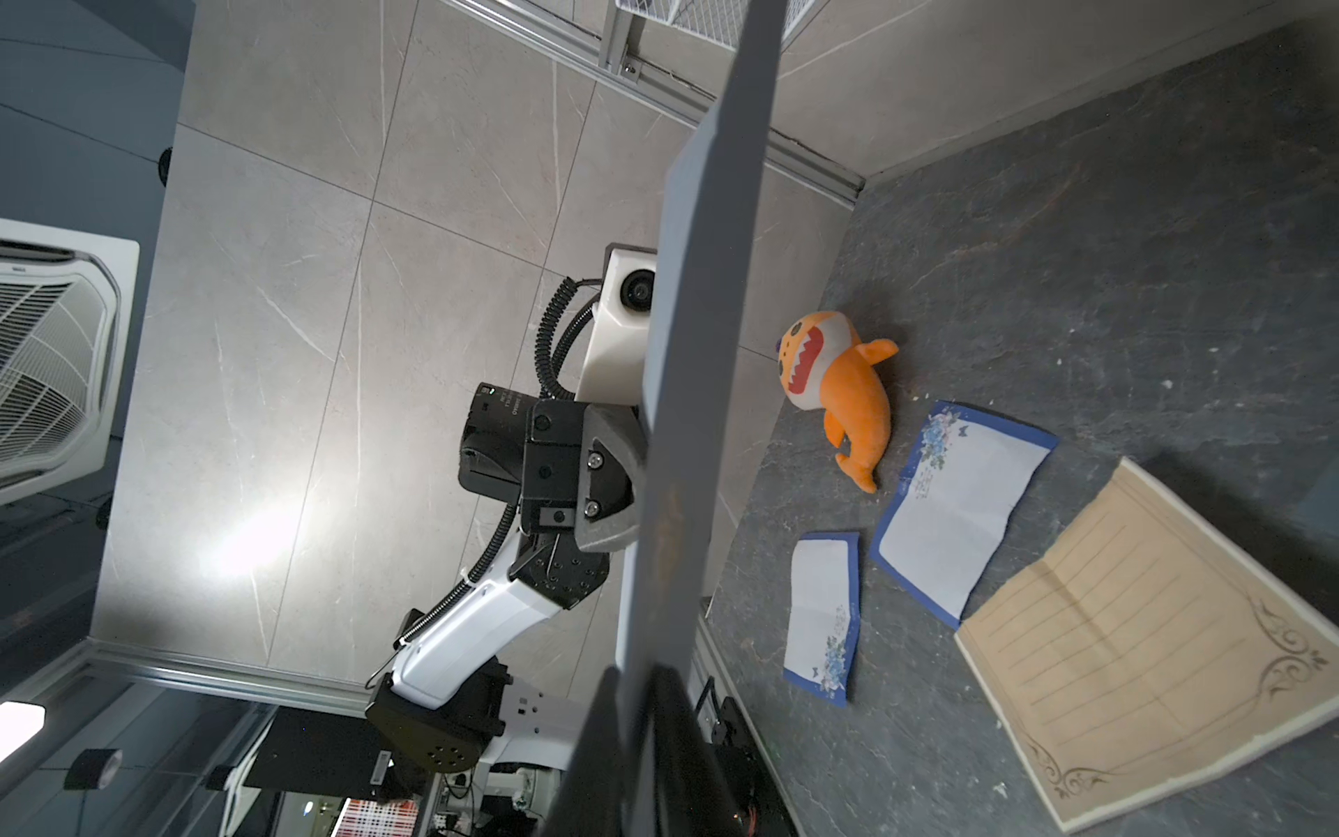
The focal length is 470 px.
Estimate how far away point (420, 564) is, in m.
0.766
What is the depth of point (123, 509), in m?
0.674
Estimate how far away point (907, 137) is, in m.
0.595
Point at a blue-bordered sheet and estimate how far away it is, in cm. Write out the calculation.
Pixel: (978, 455)
Edges: (907, 589), (999, 416)
Span in pixels = √((999 - 907)² + (589 - 416)²) = 196 px
Real span ≈ 17.1 cm
Distance from the camera = focal length × real span / span in pixels = 470 × 17.1 / 196 = 41.0 cm
